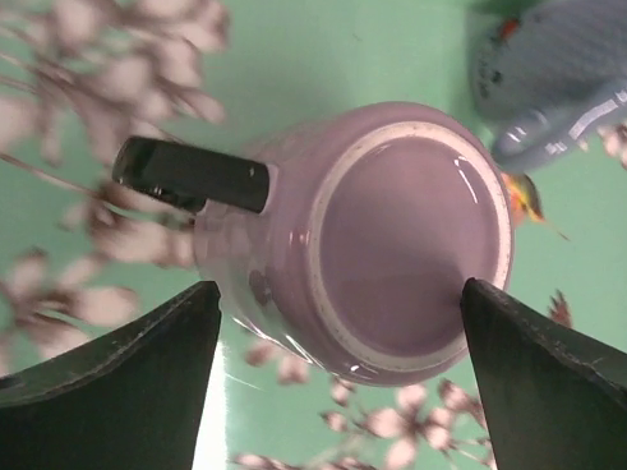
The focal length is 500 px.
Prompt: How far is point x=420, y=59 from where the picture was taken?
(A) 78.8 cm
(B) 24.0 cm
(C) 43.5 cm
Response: (B) 24.0 cm

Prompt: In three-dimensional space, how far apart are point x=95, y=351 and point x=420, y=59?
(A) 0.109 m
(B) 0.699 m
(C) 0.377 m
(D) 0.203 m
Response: (D) 0.203 m

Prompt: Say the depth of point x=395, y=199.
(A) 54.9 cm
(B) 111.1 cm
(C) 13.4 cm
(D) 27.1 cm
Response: (C) 13.4 cm

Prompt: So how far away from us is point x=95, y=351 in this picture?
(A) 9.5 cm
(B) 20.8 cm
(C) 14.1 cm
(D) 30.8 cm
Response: (A) 9.5 cm

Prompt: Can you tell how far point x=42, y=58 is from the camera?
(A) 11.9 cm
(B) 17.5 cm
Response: (B) 17.5 cm

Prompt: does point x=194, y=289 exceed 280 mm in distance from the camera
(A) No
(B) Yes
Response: (A) No

